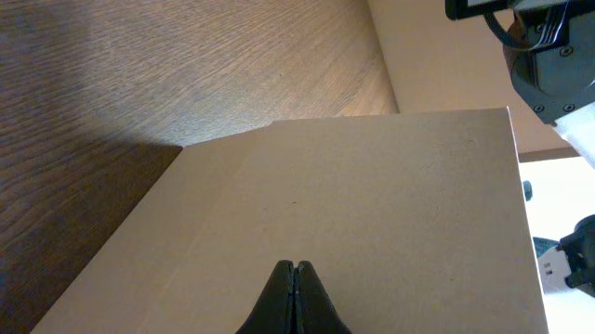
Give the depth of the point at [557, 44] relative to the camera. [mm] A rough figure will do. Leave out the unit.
197
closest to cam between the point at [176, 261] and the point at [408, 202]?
point at [408, 202]
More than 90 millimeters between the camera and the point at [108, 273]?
Yep.
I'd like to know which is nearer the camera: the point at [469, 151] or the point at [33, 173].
point at [469, 151]
